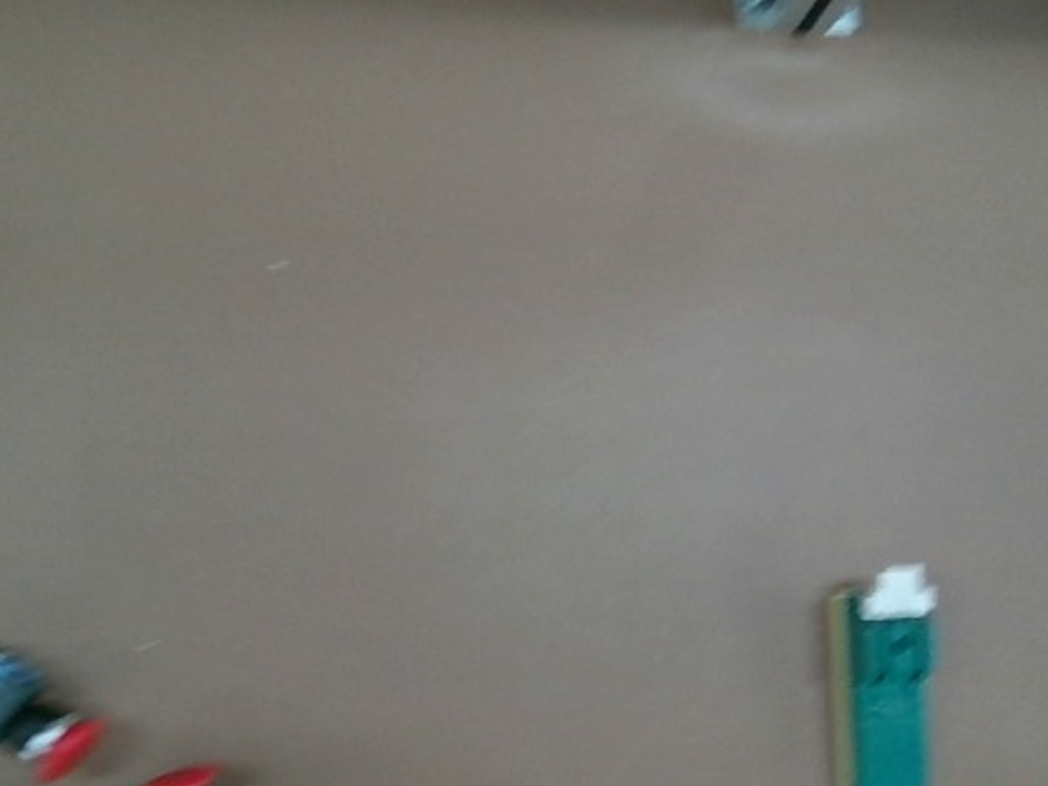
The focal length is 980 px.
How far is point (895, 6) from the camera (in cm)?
62.7
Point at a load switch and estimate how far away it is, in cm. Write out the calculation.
Location: (895, 691)
Edges: (825, 684), (931, 684)
Apparent size = 931 - 825 = 106 px
True size ≈ 6.0 cm
Depth = focal length * true size / apparent size = 980 * 6.0 / 106 = 55.5 cm
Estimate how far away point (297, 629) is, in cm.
54.6
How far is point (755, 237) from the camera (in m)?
0.60
